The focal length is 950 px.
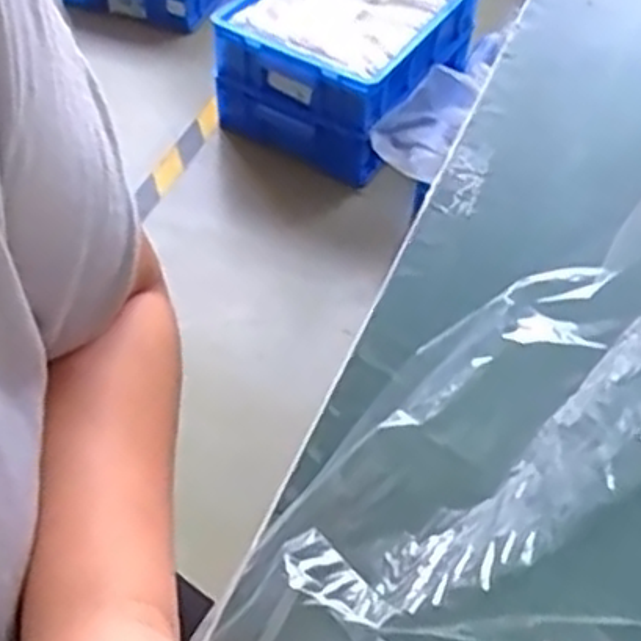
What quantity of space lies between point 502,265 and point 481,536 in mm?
149

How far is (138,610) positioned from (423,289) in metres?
0.19

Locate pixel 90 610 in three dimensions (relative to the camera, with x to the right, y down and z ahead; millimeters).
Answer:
(-61, 77, 256)

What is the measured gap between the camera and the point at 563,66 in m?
0.52

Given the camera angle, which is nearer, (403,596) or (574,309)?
(403,596)

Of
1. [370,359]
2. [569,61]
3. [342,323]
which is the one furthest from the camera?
[342,323]

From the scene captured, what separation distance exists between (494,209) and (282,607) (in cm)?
22.3

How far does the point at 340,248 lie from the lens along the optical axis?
5.012 feet

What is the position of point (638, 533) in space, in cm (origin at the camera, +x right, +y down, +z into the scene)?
(8.9, 5.9, 26.9)

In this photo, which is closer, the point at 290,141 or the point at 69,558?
the point at 69,558

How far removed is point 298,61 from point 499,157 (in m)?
1.09

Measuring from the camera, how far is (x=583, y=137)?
48.2 centimetres

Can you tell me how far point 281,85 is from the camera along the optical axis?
1534 mm

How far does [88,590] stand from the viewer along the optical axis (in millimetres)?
262

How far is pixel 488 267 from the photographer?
1.349 ft

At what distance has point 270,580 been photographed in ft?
0.99

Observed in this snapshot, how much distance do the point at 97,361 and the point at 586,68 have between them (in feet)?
1.08

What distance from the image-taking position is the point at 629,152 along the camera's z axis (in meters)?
0.47

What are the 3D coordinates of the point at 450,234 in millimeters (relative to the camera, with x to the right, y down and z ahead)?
(59, -39, 427)

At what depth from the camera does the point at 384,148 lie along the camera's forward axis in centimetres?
147.8

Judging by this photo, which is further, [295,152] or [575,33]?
[295,152]

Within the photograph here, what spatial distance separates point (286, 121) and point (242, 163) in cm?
13.2

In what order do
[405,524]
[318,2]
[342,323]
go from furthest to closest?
[318,2] > [342,323] > [405,524]
